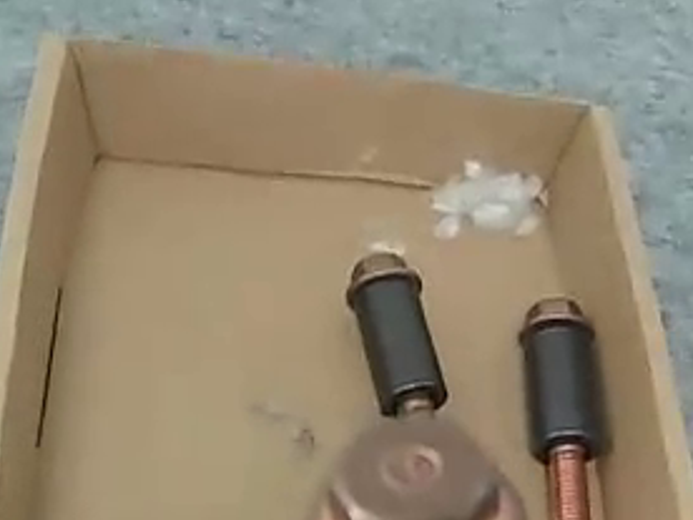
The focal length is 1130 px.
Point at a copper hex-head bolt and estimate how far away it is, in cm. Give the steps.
Position in the image: (568, 425)
Opposite edges: (528, 434), (605, 424)
Size in pixels = √((605 − 528)² + (434 − 424)²) = 78 px
Actual size ≈ 2.0 cm
Distance = focal length × actual size / size in pixels = 1130 × 2.0 / 78 = 29.0 cm
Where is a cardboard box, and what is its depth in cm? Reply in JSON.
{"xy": [177, 385], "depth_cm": 28.8}
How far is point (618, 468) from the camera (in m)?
0.290
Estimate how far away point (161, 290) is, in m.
0.303
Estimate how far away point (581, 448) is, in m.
0.291
